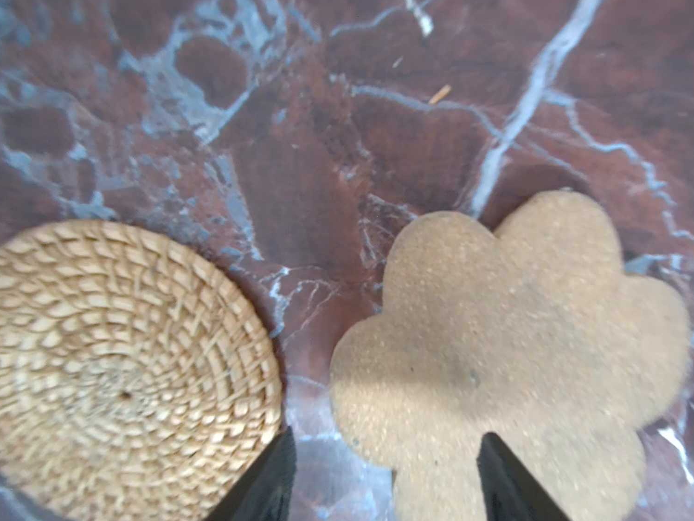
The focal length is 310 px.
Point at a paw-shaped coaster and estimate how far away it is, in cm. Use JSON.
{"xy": [516, 340], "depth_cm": 10.1}
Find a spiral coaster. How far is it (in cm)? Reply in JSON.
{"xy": [117, 388], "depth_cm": 10.5}
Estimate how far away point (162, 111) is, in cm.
9.0
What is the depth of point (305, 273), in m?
0.10
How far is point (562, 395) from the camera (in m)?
0.10
